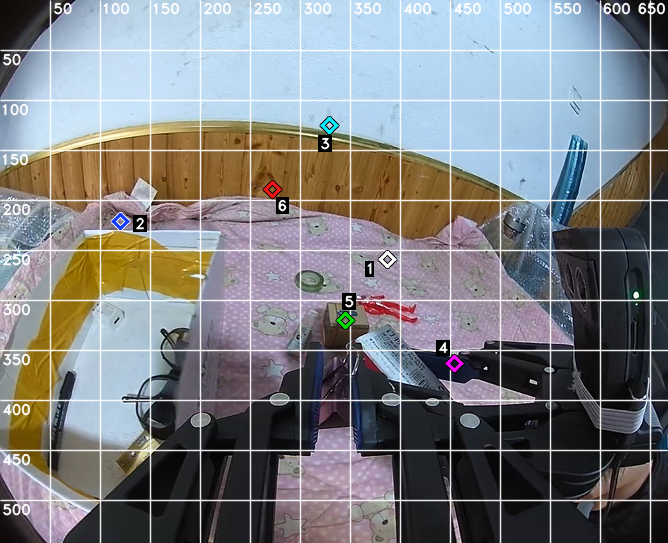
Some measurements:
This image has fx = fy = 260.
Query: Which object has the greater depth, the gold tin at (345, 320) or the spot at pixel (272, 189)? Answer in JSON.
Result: {"value": "spot at pixel (272, 189)"}
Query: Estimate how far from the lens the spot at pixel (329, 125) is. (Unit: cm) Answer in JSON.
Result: {"value_cm": 47}
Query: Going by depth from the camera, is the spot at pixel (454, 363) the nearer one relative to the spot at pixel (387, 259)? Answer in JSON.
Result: {"value": true}
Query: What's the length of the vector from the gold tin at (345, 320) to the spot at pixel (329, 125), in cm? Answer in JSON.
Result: {"value_cm": 41}
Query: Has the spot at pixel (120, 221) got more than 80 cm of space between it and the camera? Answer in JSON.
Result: {"value": false}
